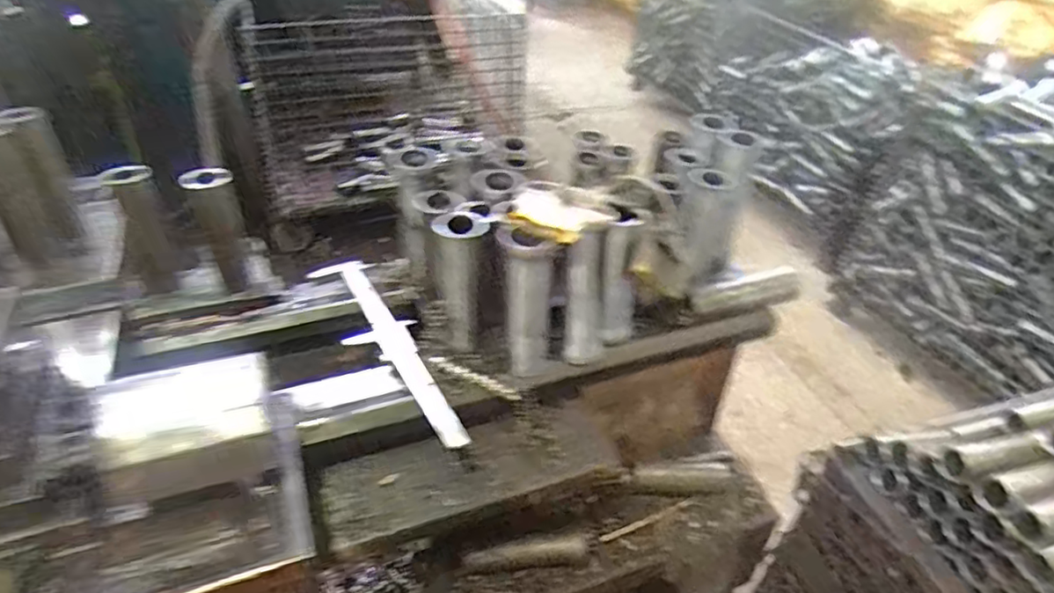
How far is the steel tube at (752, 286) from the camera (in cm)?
93.5
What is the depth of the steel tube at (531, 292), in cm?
76.9
